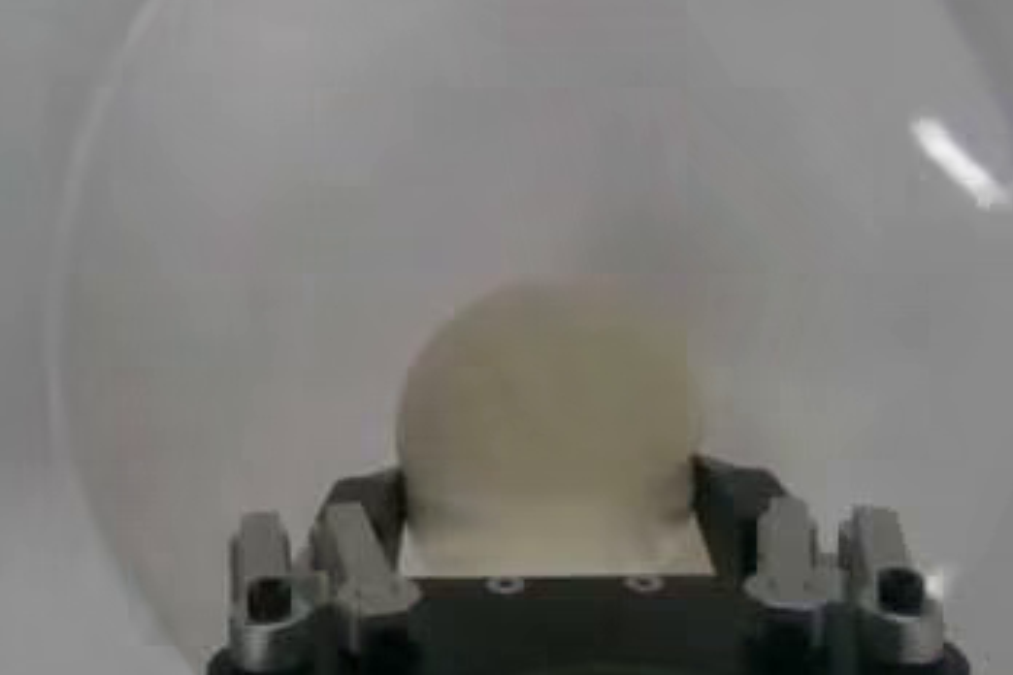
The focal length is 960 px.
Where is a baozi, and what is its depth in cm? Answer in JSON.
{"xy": [545, 385], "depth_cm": 22.6}
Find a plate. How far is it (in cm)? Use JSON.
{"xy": [531, 10], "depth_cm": 29.9}
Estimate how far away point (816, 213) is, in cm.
32.6
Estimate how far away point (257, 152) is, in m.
0.28
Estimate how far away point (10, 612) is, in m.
0.28
